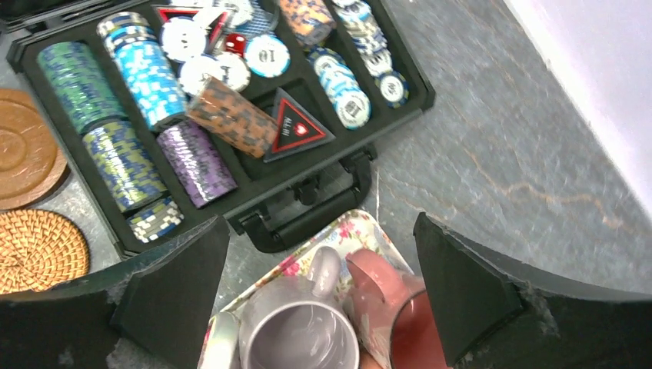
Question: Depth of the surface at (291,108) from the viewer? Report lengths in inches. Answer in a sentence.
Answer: In camera coordinates, the surface at (291,108) has a depth of 12.3 inches.

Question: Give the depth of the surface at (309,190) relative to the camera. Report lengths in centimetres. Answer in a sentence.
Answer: The surface at (309,190) sits 32.6 centimetres from the camera.

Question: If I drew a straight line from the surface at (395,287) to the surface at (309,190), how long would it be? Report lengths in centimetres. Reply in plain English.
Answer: Straight-line distance, the surface at (395,287) to the surface at (309,190): 12.4 centimetres.

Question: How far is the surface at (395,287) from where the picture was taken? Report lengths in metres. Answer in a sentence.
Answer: The surface at (395,287) sits 0.253 metres from the camera.

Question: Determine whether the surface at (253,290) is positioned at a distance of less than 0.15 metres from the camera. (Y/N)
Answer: N

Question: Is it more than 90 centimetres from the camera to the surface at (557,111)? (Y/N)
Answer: N

